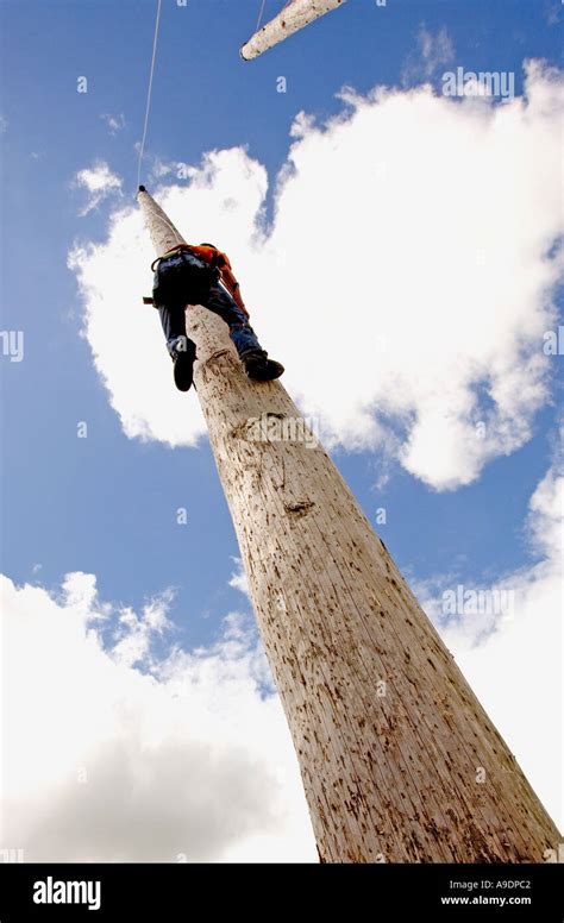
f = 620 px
The climber on pole @ column 215, row 296 is roughly 50 cm across.
The width across the blue jeans @ column 218, row 307 works out to 42 cm.
The climber on pole @ column 215, row 296 lies at roughly 368 cm from the camera.
